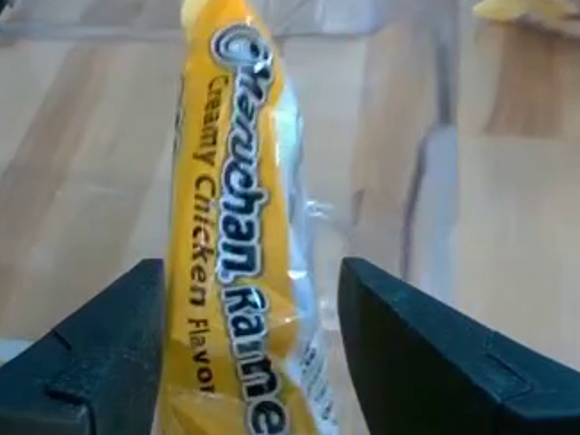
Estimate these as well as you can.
(1) the 3d offset from hand to the yellow packet at x=247, y=410 in hand frame
Reply in plain English.
Solution: You'd move 0.2 inches to the left, 0.3 inches down and 0.9 inches back.
